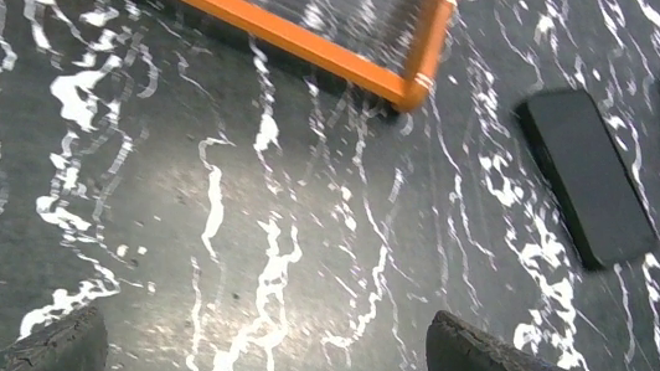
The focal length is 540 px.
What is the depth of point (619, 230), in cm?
41.6
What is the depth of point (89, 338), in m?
0.14
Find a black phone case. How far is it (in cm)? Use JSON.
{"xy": [566, 129], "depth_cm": 43.0}
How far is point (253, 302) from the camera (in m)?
0.33
